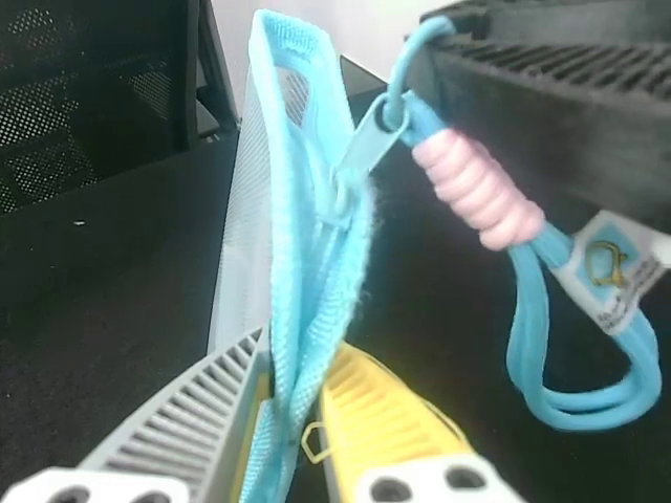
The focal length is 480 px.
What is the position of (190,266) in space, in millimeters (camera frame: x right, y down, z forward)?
(-111, 17, 395)

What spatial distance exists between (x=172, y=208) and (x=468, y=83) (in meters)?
0.388

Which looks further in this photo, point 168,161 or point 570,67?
point 168,161

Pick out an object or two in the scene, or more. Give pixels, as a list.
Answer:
- slider (362, 157)
- pull cord (577, 411)

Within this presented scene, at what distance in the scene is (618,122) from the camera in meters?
0.082

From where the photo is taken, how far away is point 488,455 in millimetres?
260

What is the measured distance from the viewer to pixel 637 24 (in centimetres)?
11.3

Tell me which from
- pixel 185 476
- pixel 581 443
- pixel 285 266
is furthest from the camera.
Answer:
pixel 581 443

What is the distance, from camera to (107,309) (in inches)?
14.68

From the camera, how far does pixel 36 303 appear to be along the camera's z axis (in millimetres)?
389

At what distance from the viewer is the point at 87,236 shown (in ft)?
1.451

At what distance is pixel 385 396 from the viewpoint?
0.095 m

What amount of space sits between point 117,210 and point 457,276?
325 millimetres

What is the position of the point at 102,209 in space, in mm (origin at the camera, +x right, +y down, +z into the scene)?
(-218, -36, 470)

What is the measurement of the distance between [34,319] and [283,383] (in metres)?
0.344

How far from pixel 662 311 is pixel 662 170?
288 mm

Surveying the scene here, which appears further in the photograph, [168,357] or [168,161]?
[168,161]

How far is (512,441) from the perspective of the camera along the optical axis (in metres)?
0.263
